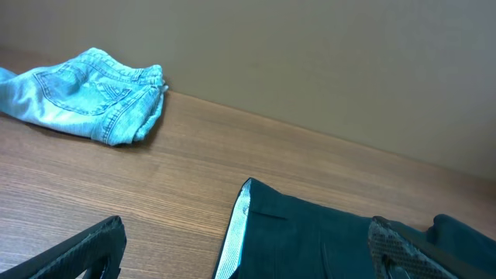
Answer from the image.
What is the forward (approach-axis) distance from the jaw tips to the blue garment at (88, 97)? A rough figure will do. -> roughly 34cm
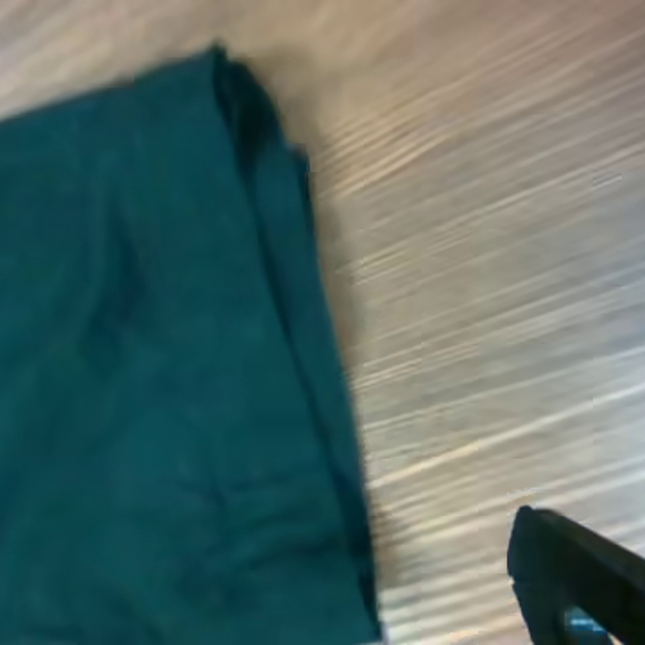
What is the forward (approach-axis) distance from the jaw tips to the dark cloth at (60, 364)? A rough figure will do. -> roughly 18cm
